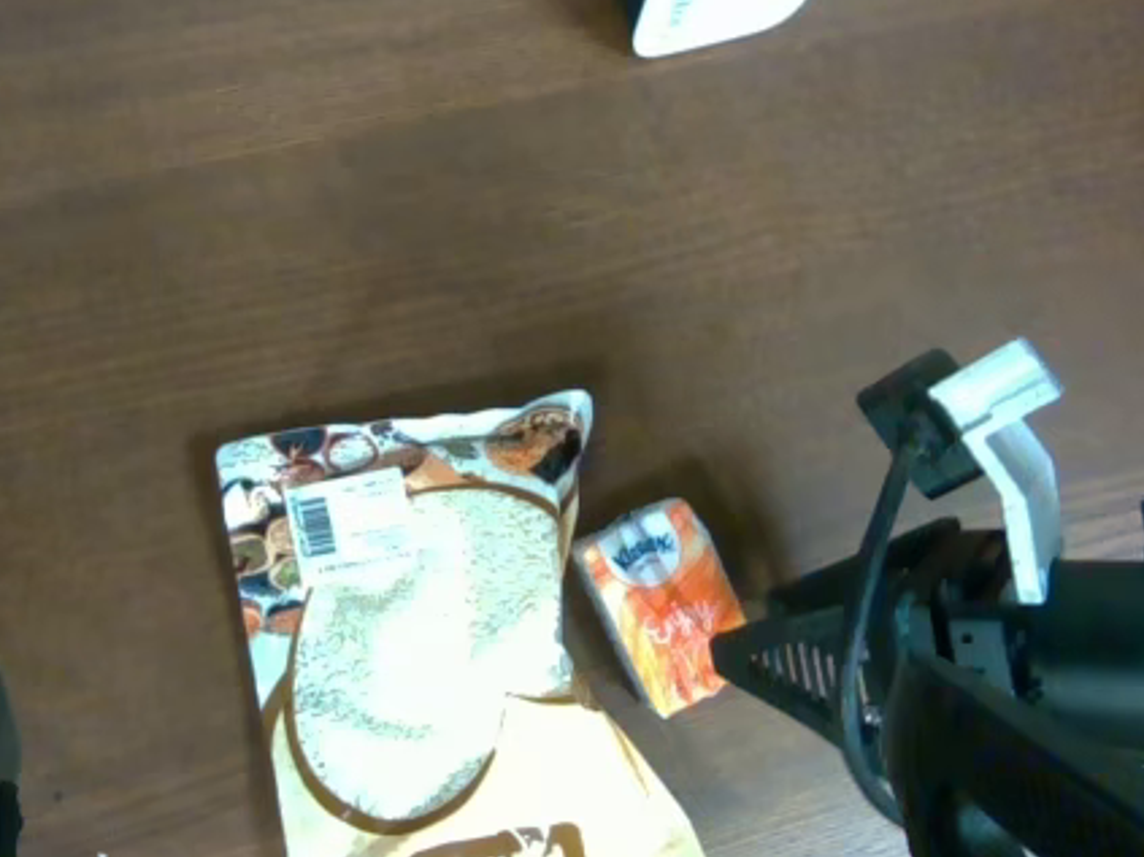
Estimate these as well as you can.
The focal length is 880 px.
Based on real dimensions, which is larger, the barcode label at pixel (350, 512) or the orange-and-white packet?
The orange-and-white packet.
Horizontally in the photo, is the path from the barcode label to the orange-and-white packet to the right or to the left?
Right.
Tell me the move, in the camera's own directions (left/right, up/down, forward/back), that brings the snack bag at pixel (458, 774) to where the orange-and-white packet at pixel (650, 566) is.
Right: 3.0 in; up: 3.1 in; forward: 0.4 in.
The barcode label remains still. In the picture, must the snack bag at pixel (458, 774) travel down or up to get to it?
Up.
